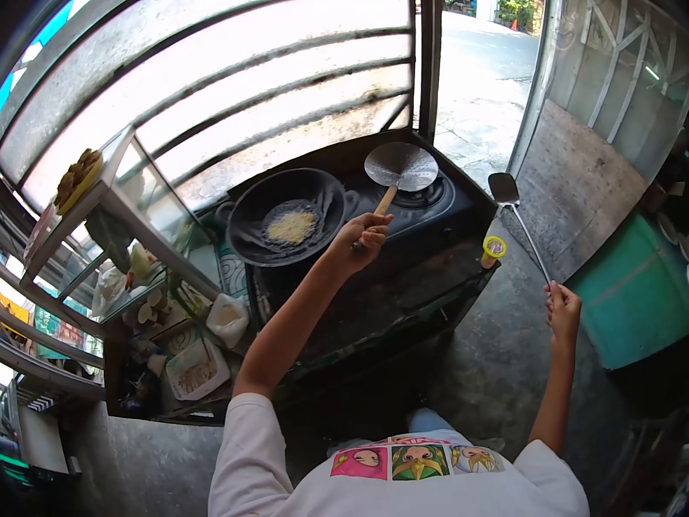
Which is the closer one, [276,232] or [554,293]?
[554,293]

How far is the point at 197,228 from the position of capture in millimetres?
807

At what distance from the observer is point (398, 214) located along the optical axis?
1312 mm

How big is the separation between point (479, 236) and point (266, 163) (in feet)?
2.441

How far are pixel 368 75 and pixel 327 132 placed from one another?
0.240 meters

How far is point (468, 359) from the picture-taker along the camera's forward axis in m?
1.314

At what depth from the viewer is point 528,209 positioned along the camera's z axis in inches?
54.61

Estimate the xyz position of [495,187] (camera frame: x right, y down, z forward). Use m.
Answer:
(0.326, -0.157, 0.494)

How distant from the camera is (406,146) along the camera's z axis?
0.619 meters

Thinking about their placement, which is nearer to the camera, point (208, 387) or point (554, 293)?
point (554, 293)

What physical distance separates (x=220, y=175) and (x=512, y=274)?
171.1 centimetres

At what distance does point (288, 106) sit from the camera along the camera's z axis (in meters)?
0.691

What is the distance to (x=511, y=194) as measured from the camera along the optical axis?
0.497 metres

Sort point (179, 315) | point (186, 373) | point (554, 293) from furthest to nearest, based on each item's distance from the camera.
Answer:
1. point (179, 315)
2. point (186, 373)
3. point (554, 293)

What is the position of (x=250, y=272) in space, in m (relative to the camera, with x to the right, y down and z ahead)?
(-0.316, 0.044, 0.855)

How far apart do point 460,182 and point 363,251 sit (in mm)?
640

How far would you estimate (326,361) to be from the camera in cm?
71.7

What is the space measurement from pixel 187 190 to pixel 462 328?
150.1 centimetres

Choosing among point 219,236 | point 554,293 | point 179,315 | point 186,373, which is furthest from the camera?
point 219,236

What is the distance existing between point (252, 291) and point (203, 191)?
0.383m

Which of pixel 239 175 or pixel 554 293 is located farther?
pixel 239 175

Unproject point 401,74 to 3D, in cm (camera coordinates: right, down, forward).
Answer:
(18.3, -62.7, 72.4)

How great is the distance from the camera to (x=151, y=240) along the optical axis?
0.640m
